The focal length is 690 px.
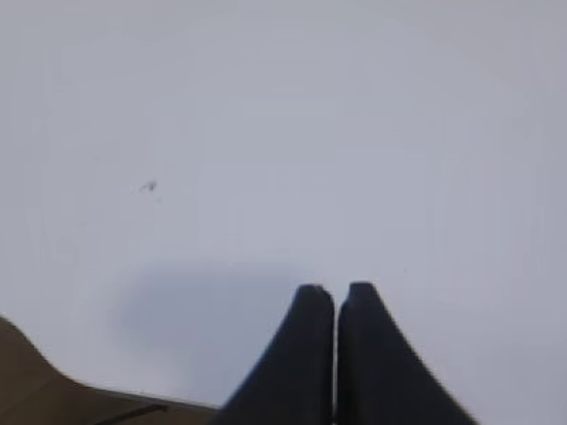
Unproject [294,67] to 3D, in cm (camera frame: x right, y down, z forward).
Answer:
(0.6, -8.0, 38.0)

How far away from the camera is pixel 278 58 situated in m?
0.383

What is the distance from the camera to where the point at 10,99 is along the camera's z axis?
380 millimetres

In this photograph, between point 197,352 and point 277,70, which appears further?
point 277,70

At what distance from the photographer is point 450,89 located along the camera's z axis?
0.369 meters

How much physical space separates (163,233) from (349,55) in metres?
0.140

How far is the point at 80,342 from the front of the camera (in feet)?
1.068

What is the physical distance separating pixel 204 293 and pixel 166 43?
5.85 inches

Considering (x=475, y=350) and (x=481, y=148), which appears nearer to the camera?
(x=475, y=350)

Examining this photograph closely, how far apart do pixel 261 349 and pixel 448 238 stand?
4.06 inches

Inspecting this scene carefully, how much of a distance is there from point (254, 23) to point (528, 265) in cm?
20.0

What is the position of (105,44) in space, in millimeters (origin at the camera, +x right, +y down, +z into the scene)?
(-99, -94, 393)

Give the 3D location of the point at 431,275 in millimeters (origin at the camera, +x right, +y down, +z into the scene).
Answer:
(70, 30, 329)

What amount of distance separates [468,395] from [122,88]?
0.235m

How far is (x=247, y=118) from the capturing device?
0.369m

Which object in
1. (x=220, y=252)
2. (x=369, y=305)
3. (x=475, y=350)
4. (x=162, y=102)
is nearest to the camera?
(x=369, y=305)

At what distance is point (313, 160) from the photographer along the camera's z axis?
356 mm

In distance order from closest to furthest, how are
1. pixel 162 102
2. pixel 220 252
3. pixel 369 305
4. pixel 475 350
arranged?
1. pixel 369 305
2. pixel 475 350
3. pixel 220 252
4. pixel 162 102

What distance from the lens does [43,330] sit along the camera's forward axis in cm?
32.9

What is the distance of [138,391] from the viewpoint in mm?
316

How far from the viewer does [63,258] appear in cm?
34.2

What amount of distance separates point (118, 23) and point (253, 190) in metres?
0.133

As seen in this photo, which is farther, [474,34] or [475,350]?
[474,34]
